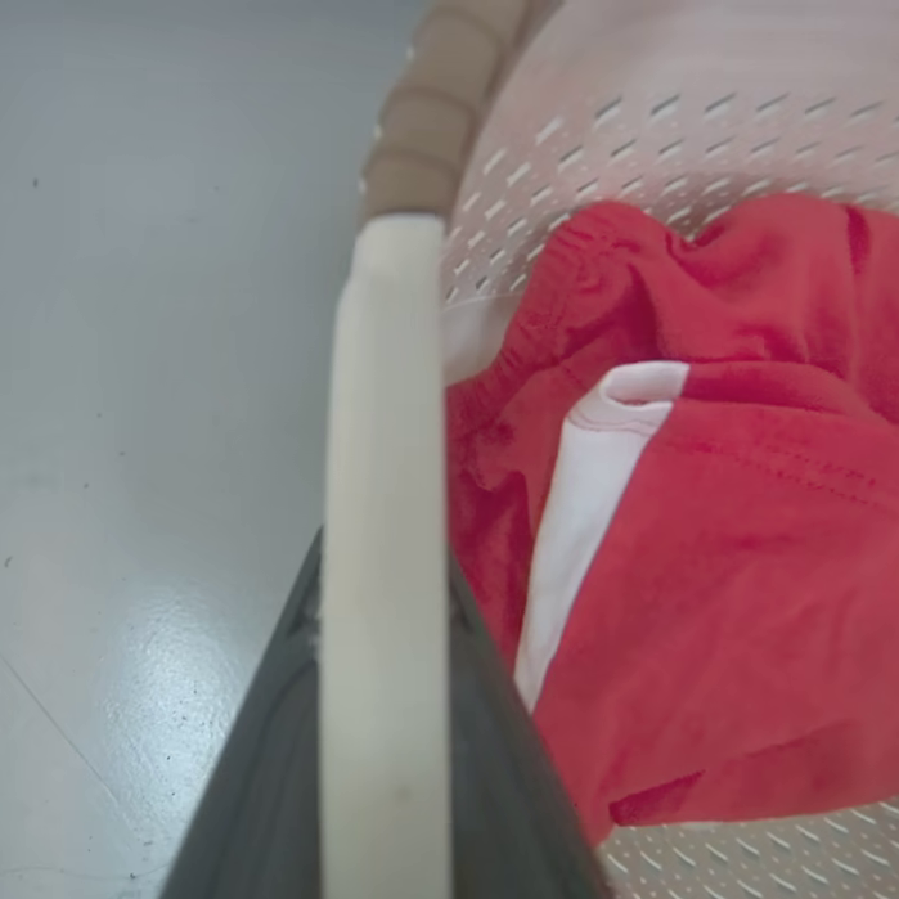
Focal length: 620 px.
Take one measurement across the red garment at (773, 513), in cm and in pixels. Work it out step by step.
True size ≈ 15.3 cm
Edges: (739, 206), (808, 812)
Size in the image = sqrt((808 - 739)^2 + (812 - 206)^2) = 610 px
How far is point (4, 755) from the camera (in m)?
0.201
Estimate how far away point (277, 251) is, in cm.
22.0
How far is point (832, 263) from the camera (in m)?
0.143
